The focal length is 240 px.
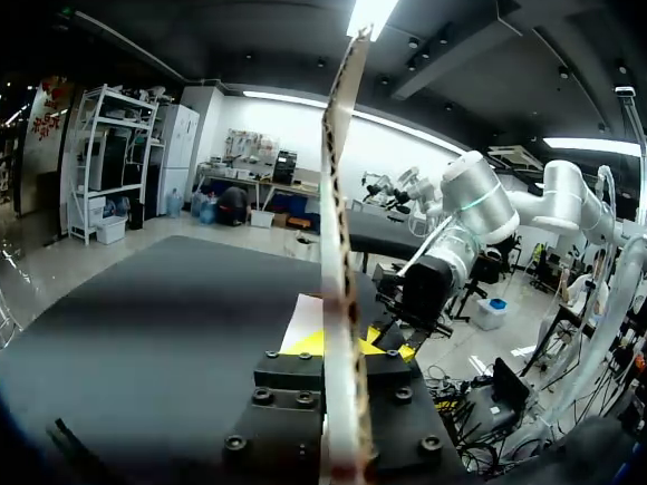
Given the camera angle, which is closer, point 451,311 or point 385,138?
point 451,311

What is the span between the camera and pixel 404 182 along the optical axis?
7.103ft

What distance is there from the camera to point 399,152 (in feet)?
15.450

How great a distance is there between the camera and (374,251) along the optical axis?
53.42 inches

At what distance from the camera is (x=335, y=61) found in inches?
132.82

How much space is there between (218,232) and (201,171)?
5.761 feet

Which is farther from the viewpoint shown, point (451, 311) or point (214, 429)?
point (451, 311)

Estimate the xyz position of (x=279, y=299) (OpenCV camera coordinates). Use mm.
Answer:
(-93, 120, 482)

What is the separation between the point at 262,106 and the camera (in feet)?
14.304

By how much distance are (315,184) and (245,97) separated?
256.7 cm

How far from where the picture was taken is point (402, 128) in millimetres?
4519

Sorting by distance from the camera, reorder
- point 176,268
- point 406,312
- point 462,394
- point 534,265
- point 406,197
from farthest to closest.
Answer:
point 534,265 → point 406,197 → point 462,394 → point 176,268 → point 406,312

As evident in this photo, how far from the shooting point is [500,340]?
178.2 cm

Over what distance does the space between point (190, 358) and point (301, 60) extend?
485.2 cm

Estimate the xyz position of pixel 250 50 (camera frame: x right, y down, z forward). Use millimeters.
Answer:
(-1398, -3555, 3136)

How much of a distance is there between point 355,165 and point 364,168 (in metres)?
0.202

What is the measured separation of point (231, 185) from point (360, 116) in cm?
301.3

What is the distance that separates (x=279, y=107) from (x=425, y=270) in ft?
16.867

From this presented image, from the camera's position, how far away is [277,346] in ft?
1.116

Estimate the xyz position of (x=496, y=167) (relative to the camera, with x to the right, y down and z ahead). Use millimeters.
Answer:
(4544, -2006, 4757)

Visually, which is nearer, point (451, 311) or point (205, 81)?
point (451, 311)

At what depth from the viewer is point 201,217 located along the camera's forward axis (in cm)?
345.1

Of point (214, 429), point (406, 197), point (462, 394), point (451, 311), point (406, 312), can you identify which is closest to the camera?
point (214, 429)
